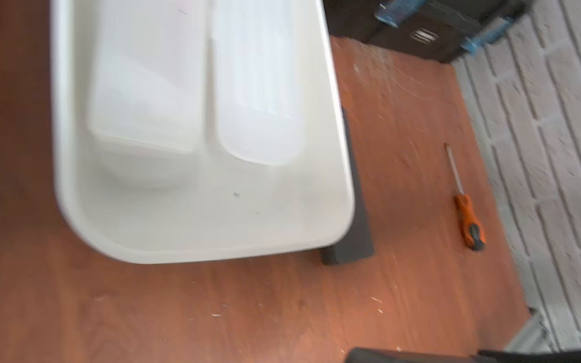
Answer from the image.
From the viewpoint of this shot, is the spot at 520,236 under 50 cm away? Write 1 for yes and 0 for no.
Answer: 0
When you look at this picture and think about how far things are from the camera, which would you say is nearer, the spot at 163,109 or the spot at 384,25?
Answer: the spot at 163,109
Give me the depth of the spot at 115,5. In cm, please.
Answer: approx. 21.4 cm
How far away from the viewer does the spot at 191,9 sit (cm)?
Answer: approx. 25.2 cm
Depth to the spot at 520,115, please. In cm, please.
Answer: approx. 63.0 cm
